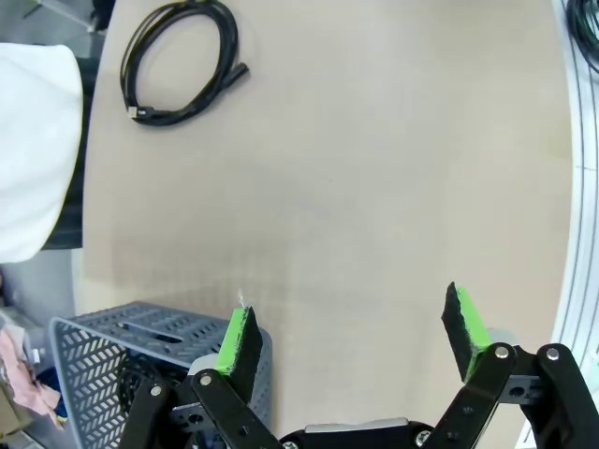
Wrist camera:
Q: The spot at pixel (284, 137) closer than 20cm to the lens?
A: no
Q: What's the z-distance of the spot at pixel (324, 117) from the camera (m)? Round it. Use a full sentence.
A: The z-distance from the camera to the spot at pixel (324, 117) is 0.32m.
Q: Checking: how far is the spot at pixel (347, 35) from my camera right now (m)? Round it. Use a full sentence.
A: The camera is separated from the spot at pixel (347, 35) by 0.31m.
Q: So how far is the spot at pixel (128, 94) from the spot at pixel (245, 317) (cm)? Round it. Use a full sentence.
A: A straight line from the spot at pixel (128, 94) to the spot at pixel (245, 317) would be 37cm long.
